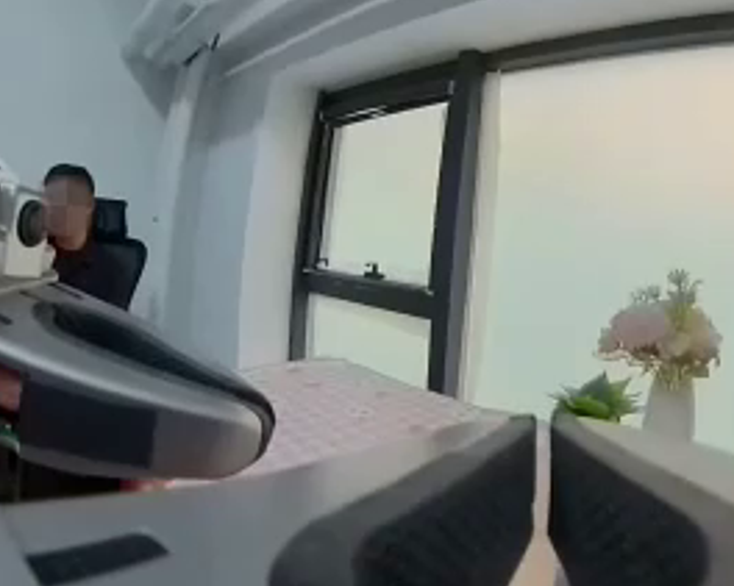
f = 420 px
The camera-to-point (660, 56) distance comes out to 88 centimetres.
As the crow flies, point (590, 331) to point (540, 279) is 23 centimetres.
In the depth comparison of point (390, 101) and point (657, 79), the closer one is point (657, 79).
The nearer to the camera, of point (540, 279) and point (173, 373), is point (173, 373).
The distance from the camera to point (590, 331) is 111 centimetres.
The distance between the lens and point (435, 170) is 154 centimetres.
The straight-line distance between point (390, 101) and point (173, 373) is 173 centimetres.
